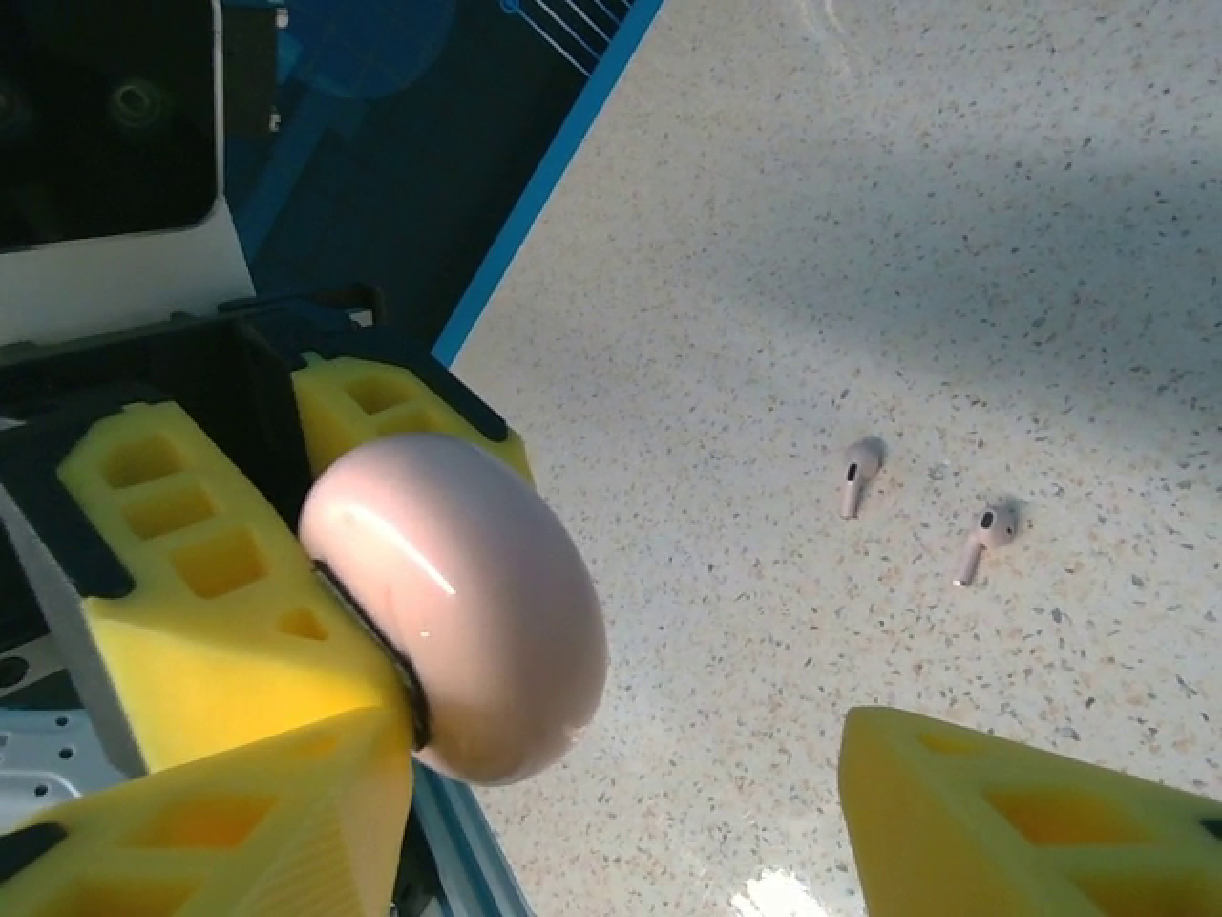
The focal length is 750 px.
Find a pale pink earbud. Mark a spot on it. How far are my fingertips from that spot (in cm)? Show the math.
Where the fingertips would meet: at (624, 744), depth ~ 9.3 cm
Pale pink earbud: at (995, 533), depth ~ 26.8 cm
Ahead = object depth - fingertip depth = 26.8 - 9.3 = 17.5 cm
Right of the fingertips ~ 13.6 cm
Down from the fingertips ~ -1.0 cm
Straight-line distance = sqrt(ahead**2 + right**2 + down**2) = sqrt(17.5**2 + 13.6**2 + (-1.0)**2) = 22.2 cm
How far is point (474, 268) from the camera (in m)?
0.726
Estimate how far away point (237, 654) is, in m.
0.086
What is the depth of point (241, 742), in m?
0.092
